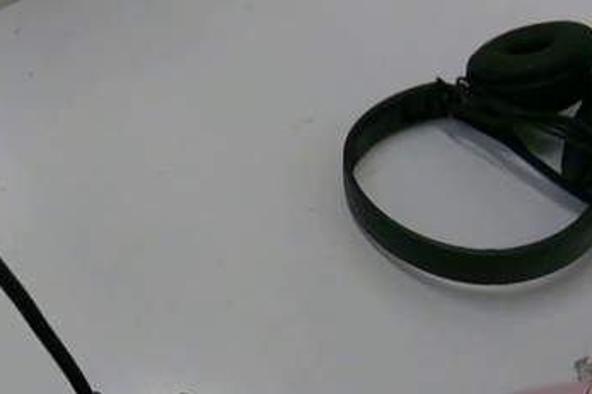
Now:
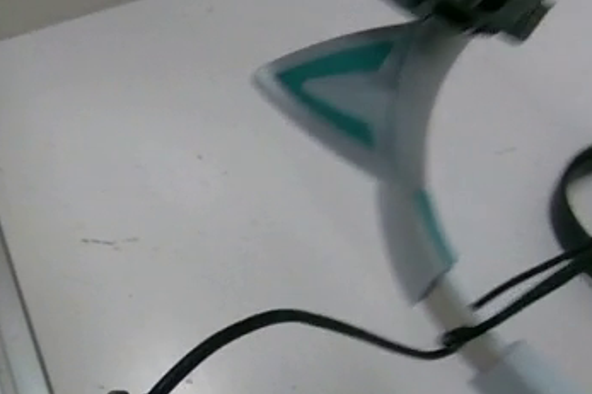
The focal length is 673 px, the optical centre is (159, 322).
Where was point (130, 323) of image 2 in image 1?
out of view
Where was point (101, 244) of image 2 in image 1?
out of view
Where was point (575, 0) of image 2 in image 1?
out of view
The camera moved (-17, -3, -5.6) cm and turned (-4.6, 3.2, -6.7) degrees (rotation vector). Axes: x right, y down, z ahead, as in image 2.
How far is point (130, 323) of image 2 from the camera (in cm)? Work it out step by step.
Same point in image 1: out of view, so can't triangulate
Depth by eye ≈ 44.7 cm
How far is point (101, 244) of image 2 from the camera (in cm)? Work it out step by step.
Same point in image 1: out of view, so can't triangulate
Depth by eye ≈ 48.3 cm
